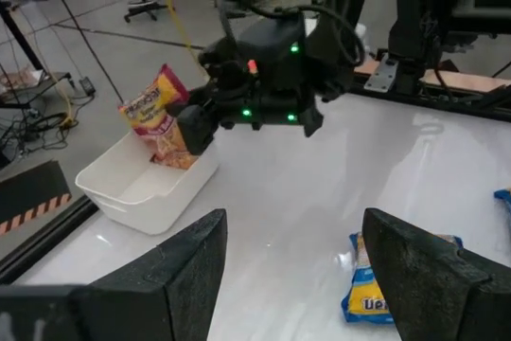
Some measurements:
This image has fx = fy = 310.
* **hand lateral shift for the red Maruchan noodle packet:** left by 7.5 inches
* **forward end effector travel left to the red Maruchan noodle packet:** 14.9 inches
